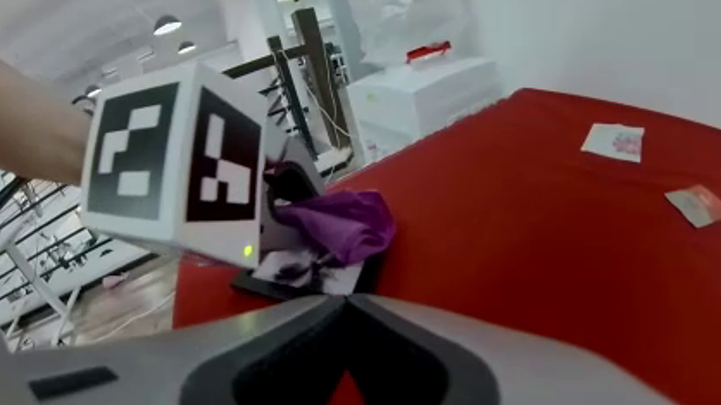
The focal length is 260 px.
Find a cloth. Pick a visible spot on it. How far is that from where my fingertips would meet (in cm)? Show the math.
Where the fingertips would meet: at (325, 289), depth ≈ 10.7 cm
Cloth: at (349, 226), depth ≈ 20.4 cm
Ahead = object depth - fingertip depth = 20.4 - 10.7 = 9.7 cm
Right of the fingertips ≈ 1.3 cm
Down from the fingertips ≈ -0.6 cm
Distance = √(ahead² + right² + down²) = √(9.7² + 1.3² + (-0.6)²) = 9.8 cm
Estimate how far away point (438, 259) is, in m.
0.233
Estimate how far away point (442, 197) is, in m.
0.312
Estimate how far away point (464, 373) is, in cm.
5.0
